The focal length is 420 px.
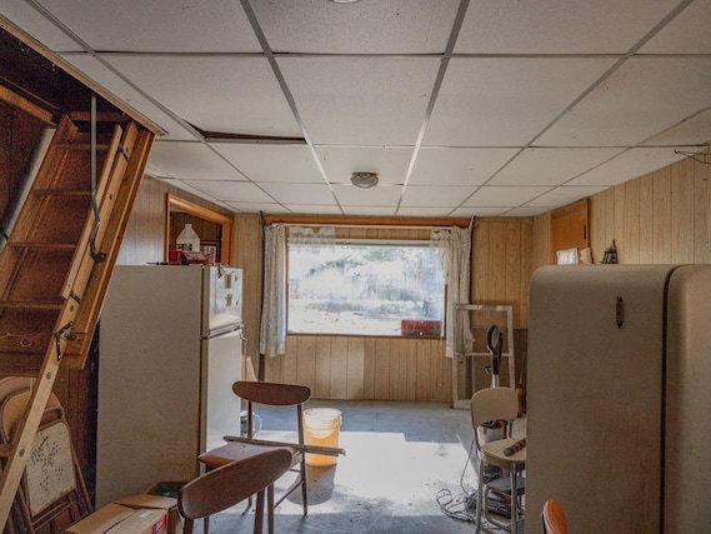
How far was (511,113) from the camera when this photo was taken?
1919mm

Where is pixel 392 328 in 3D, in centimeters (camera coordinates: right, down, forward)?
(48, 78, 536)

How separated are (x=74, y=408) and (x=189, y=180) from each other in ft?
6.07

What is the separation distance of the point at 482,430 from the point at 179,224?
453 cm

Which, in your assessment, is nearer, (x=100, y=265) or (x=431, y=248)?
(x=100, y=265)

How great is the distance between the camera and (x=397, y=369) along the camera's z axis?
527 cm

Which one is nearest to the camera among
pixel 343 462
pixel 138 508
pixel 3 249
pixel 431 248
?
pixel 3 249

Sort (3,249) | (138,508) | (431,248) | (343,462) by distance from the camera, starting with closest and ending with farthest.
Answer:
(3,249)
(138,508)
(343,462)
(431,248)

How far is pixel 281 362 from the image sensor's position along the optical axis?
5.34m

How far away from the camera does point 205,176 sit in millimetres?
3399

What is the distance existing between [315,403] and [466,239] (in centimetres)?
271

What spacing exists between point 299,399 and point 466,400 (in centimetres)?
298

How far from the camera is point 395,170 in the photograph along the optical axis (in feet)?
9.88

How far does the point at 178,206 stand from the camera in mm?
3973

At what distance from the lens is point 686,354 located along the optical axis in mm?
1091

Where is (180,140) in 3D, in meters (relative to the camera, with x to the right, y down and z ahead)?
(-1.01, -0.73, 2.49)

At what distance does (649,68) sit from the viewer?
4.88ft

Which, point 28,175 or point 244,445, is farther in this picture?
point 244,445

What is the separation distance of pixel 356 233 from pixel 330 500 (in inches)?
125

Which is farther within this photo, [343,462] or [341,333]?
[341,333]

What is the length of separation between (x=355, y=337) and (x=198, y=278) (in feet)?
9.75

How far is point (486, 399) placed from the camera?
2.62 meters

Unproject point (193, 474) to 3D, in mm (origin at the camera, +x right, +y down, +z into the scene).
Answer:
(-975, 1249, 2582)
